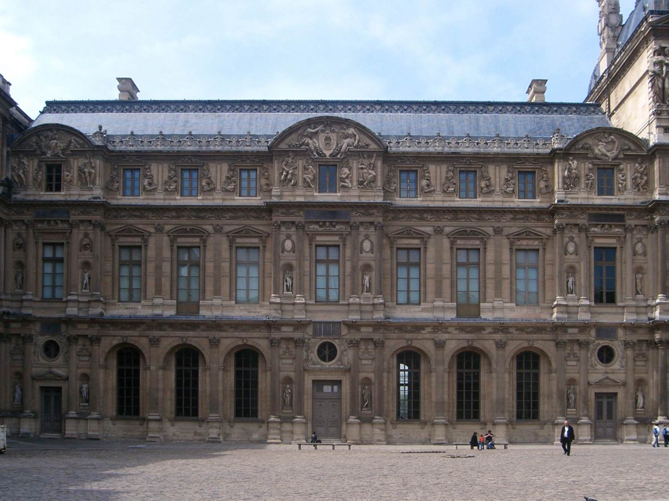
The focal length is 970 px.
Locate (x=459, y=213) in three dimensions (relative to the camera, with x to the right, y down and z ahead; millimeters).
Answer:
(6479, -1902, 50249)

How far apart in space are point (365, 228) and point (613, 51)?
70.6 feet

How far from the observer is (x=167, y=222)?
166ft

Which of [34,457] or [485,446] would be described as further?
[485,446]

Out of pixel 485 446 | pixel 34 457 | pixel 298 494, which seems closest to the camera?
pixel 298 494

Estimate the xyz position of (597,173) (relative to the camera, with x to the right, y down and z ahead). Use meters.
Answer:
(13.64, -4.01, 50.37)

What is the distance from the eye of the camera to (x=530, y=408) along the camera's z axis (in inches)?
1952

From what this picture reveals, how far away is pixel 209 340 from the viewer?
49564 mm

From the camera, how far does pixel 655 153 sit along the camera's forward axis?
49.6 m

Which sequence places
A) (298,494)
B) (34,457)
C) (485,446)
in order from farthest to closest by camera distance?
(485,446) > (34,457) > (298,494)

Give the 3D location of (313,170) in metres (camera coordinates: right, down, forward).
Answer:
(-1.08, -4.13, 50.16)

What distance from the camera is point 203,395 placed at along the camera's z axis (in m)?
49.7

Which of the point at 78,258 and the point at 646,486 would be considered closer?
the point at 646,486

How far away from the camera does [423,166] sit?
166ft

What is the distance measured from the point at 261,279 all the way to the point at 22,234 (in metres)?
12.6

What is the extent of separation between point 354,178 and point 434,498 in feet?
86.1

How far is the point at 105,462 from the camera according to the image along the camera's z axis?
36408 millimetres

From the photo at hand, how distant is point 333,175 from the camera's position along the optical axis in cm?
5038

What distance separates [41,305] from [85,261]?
3.21m

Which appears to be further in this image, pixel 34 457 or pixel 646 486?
pixel 34 457

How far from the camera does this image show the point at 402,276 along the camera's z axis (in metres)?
50.4

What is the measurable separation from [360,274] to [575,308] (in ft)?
36.3

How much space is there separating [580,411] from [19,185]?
30952 mm
